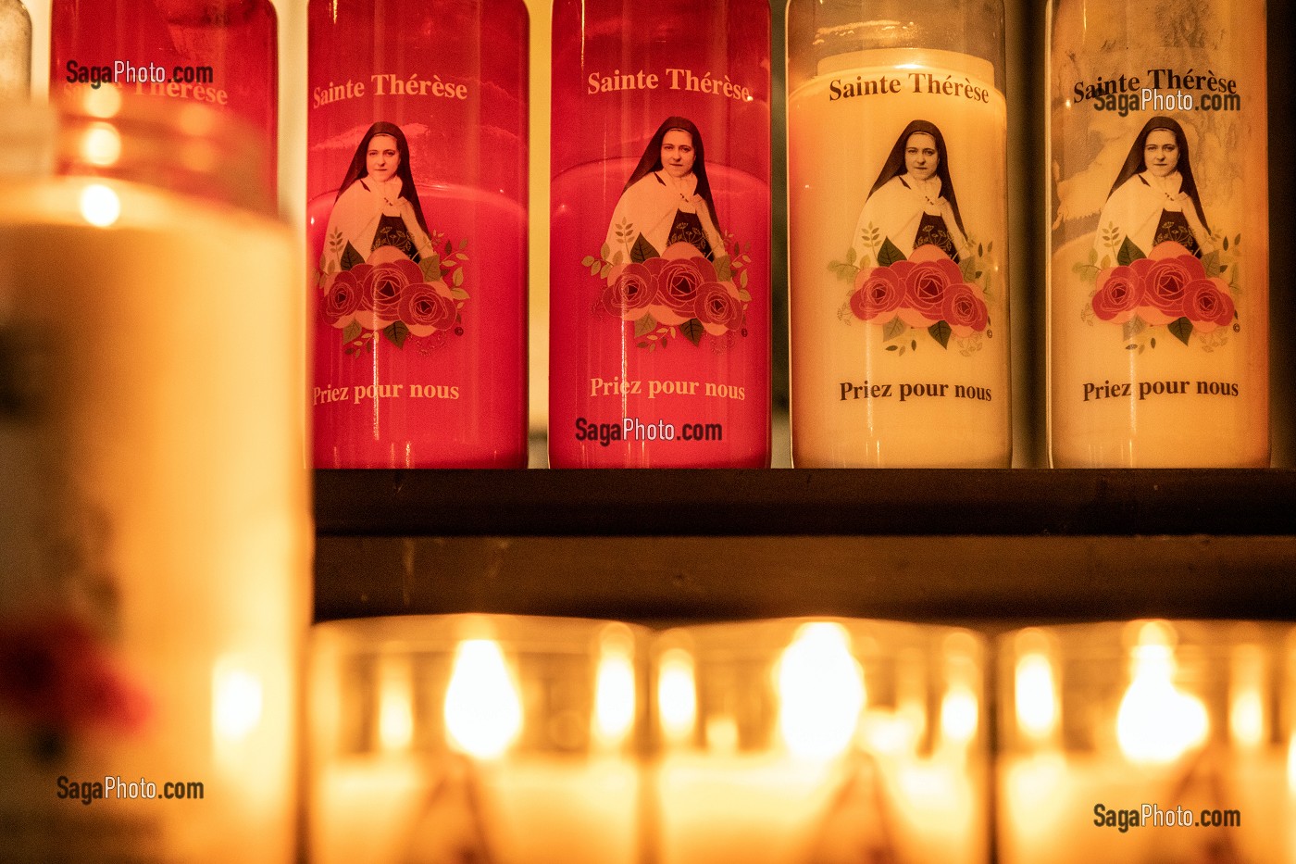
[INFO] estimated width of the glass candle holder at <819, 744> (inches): 2.4
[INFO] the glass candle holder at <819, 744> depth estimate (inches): 13.0
